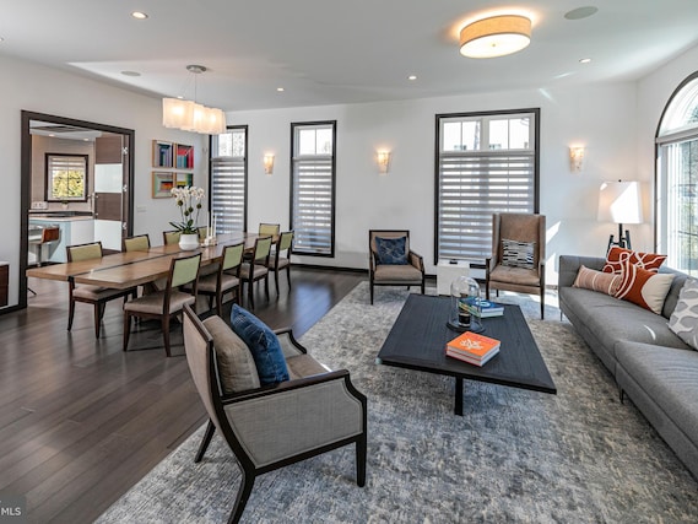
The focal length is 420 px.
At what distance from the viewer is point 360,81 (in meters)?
5.89

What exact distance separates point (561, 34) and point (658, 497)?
13.2 feet

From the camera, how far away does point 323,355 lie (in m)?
3.66

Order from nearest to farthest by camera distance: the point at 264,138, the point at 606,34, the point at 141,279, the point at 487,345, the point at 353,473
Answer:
the point at 353,473
the point at 487,345
the point at 141,279
the point at 606,34
the point at 264,138

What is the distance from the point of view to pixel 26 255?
5028 millimetres

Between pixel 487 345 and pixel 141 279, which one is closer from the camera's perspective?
pixel 487 345

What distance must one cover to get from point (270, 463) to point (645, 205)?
6229 millimetres

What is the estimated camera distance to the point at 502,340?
2.96 meters

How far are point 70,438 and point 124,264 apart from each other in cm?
200

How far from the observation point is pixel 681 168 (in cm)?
513

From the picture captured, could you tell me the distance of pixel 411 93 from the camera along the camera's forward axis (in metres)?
6.61

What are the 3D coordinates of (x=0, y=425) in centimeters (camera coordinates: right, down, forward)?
(-207, 97, 240)

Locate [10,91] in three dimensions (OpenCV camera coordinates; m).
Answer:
(-3.93, -1.98, 4.71)

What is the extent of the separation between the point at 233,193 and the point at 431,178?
12.9 feet

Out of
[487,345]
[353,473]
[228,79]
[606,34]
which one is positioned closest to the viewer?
[353,473]

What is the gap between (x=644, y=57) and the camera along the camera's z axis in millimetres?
4924

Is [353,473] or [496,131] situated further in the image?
[496,131]

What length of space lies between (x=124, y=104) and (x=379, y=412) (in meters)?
6.16

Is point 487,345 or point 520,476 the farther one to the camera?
point 487,345

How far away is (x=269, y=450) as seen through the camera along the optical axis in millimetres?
1760

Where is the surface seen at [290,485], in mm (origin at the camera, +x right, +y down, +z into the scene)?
(-283, 1064, 1984)

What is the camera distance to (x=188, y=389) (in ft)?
9.66

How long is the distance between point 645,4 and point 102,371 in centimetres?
529
